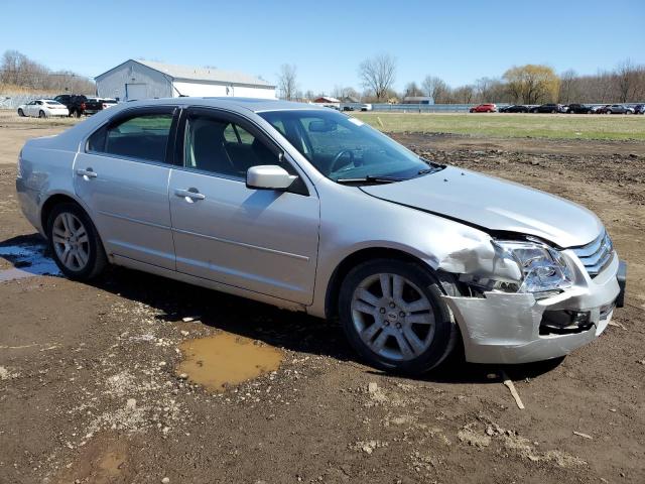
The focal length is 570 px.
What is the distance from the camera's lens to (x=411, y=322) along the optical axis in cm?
352

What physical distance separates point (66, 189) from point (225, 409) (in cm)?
295

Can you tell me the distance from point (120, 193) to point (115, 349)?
1.39 meters

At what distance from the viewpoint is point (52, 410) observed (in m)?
3.21

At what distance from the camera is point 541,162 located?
14.8 meters

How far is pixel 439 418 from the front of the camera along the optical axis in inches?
124

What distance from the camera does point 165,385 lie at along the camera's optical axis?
350 cm

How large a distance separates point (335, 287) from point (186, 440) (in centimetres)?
137

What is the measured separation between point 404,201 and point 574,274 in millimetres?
1095

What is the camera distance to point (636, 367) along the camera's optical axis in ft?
12.4

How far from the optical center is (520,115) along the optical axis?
208 feet

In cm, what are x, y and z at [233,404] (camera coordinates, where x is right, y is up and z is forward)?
(-51, -94, 329)

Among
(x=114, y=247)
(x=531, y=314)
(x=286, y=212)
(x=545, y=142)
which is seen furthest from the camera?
(x=545, y=142)

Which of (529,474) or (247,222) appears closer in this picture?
(529,474)

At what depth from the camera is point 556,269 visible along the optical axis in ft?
10.9

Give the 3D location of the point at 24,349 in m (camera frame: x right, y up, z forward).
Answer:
(-2.09, -0.75, 4.00)

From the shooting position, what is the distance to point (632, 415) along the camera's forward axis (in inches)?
126

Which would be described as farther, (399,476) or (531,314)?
(531,314)

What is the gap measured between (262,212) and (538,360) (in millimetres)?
2014

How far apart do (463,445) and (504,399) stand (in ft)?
1.86

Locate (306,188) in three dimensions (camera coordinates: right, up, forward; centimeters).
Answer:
(-11, 36, 385)

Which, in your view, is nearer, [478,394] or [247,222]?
[478,394]

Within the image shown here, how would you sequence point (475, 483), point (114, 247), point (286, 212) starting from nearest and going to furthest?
point (475, 483), point (286, 212), point (114, 247)
